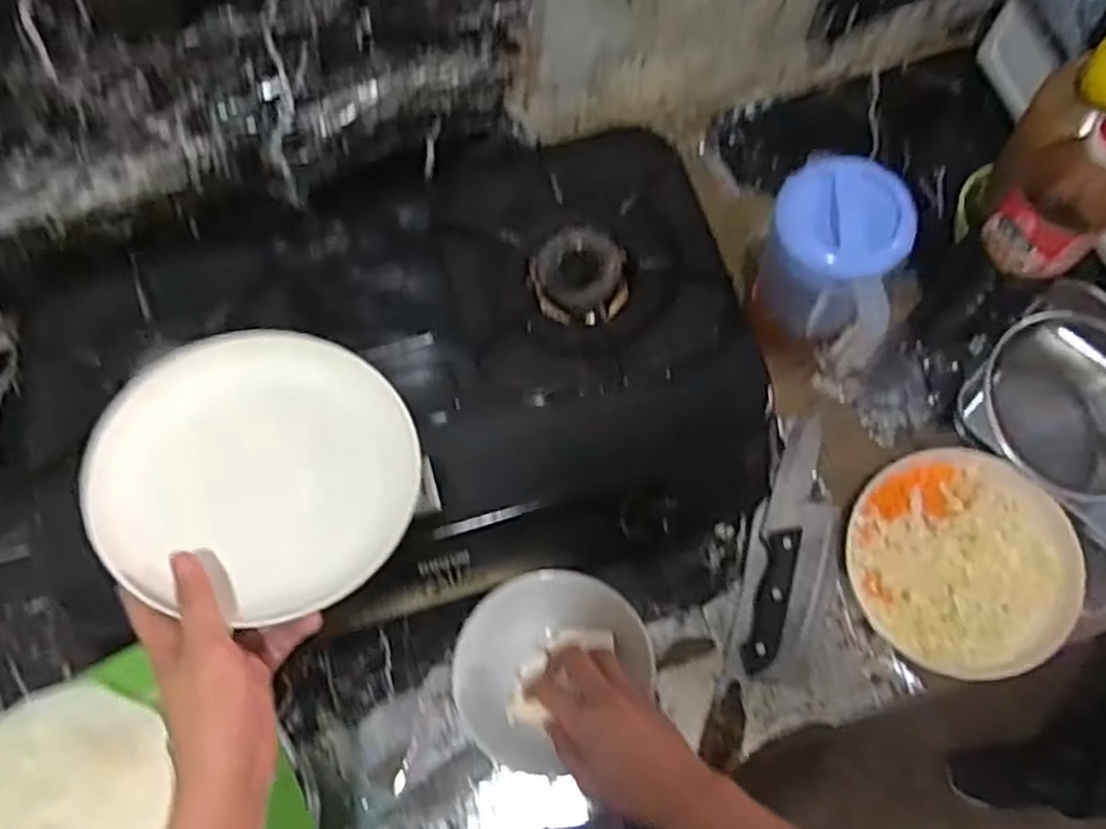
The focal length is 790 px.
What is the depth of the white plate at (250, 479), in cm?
48.6
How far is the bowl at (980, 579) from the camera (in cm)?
67.2
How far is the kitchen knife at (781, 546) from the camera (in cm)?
69.5
